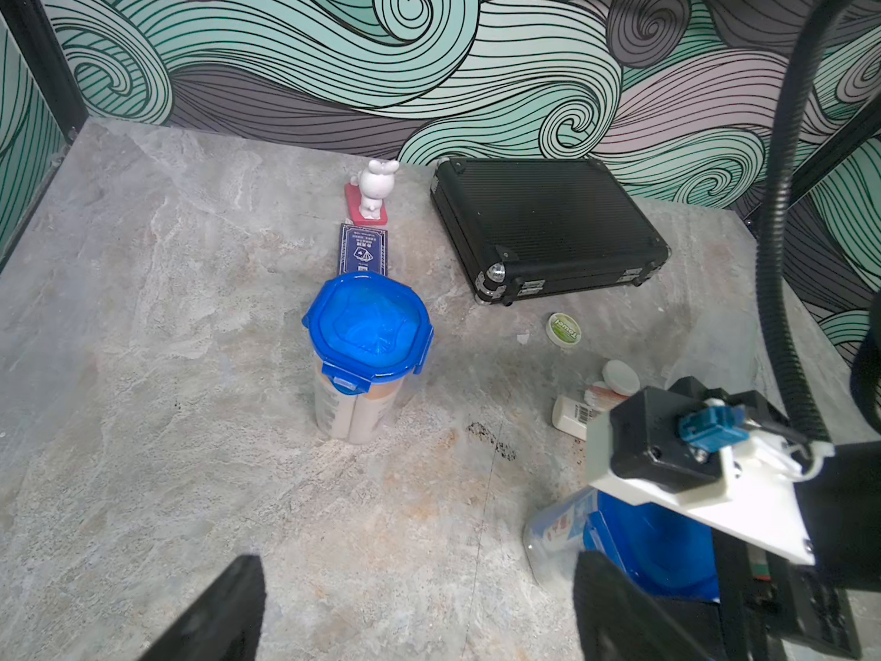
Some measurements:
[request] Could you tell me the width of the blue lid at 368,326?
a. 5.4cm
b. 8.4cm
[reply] b
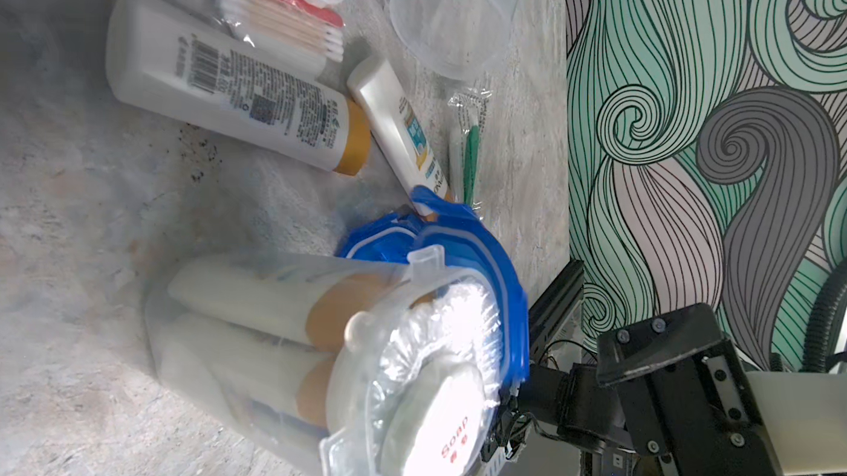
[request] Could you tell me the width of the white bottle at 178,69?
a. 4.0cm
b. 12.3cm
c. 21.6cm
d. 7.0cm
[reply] a
